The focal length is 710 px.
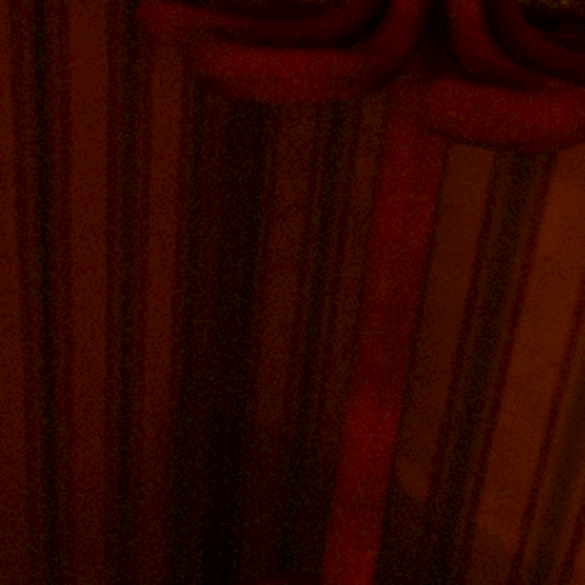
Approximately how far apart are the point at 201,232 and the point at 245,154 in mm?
172

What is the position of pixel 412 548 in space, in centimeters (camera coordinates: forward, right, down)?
(145, 22, 45)

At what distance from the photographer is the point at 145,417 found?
145 centimetres

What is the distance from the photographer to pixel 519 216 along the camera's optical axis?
105 centimetres

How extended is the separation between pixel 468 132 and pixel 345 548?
1.89 feet

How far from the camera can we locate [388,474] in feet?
2.60

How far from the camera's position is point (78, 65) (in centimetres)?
97

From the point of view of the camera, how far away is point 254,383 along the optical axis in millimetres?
1539

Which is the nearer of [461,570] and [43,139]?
[43,139]

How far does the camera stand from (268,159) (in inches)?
50.8

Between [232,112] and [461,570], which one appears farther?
[461,570]

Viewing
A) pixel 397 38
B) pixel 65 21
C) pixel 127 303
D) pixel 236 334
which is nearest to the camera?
pixel 397 38

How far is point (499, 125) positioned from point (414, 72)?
0.22 meters

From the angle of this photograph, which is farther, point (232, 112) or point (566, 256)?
point (232, 112)

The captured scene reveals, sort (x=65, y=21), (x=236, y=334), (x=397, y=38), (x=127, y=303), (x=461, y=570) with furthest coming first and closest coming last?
(x=236, y=334)
(x=461, y=570)
(x=127, y=303)
(x=65, y=21)
(x=397, y=38)

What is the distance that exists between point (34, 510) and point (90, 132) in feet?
2.12

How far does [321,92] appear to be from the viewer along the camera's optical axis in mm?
417

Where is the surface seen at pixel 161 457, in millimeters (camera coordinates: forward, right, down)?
(1547, -266, 313)

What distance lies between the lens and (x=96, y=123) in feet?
3.42

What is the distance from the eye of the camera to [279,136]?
126 centimetres

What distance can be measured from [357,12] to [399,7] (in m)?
0.04

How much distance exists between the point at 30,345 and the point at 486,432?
29.2 inches

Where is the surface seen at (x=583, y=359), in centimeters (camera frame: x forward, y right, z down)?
(109, 43, 9)
